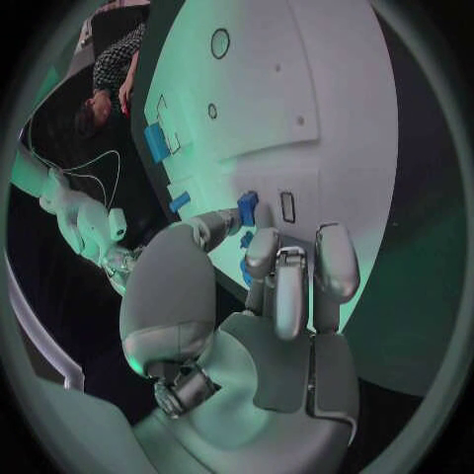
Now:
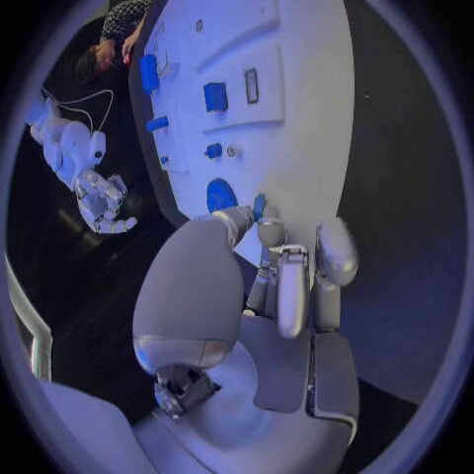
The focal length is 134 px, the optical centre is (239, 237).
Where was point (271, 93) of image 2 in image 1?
[307, 219]
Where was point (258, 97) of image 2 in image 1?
[294, 219]
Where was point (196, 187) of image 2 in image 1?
[226, 252]
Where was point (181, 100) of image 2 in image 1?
[202, 183]
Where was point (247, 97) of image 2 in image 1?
[282, 214]
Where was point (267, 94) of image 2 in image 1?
[303, 218]
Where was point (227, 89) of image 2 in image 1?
[259, 198]
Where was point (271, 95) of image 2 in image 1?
[307, 220]
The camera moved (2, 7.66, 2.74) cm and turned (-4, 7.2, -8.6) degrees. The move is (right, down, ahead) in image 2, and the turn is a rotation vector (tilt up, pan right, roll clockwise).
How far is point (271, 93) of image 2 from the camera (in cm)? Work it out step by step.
Match in image 1: (307, 219)
Lens distortion: too large to triangulate
Estimated depth ≈ 7.8 cm
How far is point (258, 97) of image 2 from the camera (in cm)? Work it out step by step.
Match in image 1: (294, 219)
Lens distortion: too large to triangulate
Estimated depth ≈ 8.6 cm
